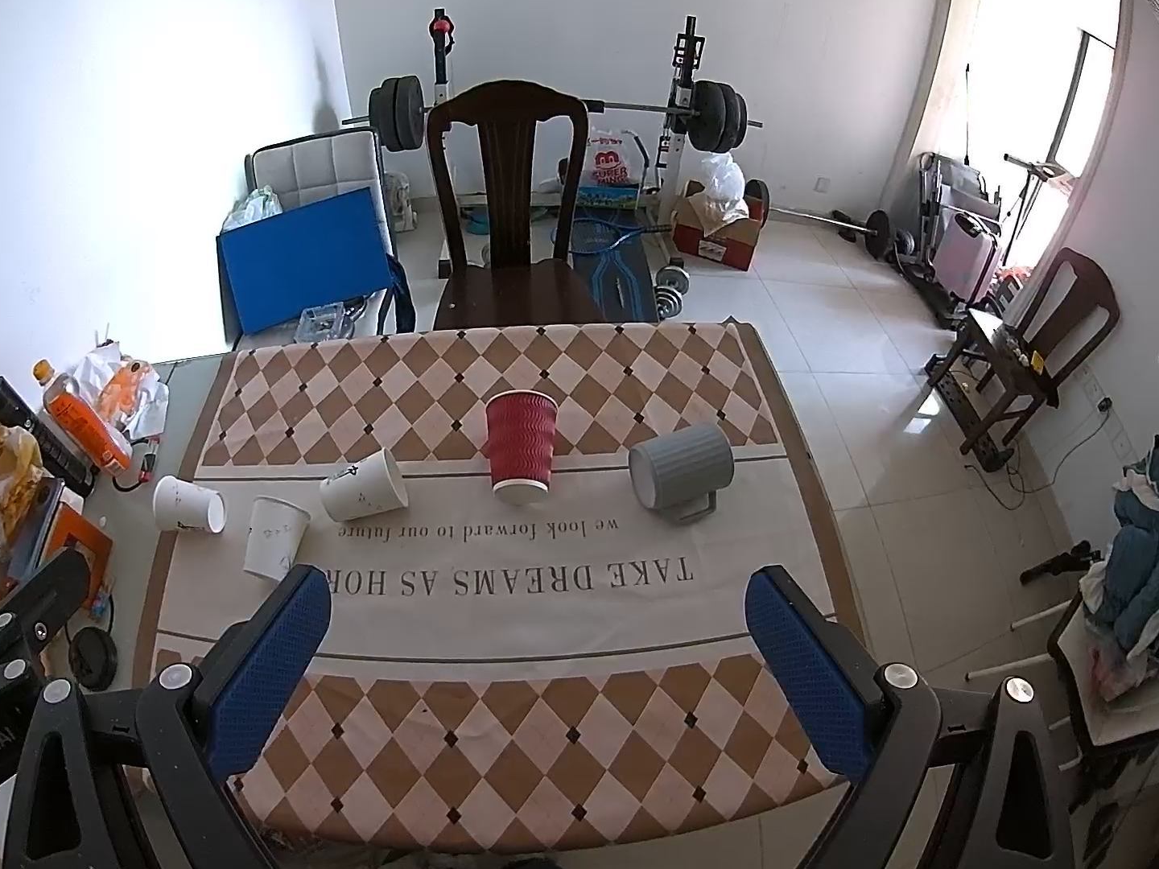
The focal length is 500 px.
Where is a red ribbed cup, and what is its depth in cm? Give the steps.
Location: (521, 419)
Endpoints: (521, 390), (521, 504)
Size in the image = 504 - 390 = 114 px
Physical size ~ 13.2 cm
Depth = focal length * physical size / size in the image = 500 * 13.2 / 114 = 57.9 cm
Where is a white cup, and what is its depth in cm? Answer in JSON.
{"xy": [280, 525], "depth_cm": 50.4}
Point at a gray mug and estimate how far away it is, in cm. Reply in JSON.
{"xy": [678, 470], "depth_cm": 53.6}
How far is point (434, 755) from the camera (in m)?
0.416
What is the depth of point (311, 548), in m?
0.551
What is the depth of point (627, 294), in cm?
178.6
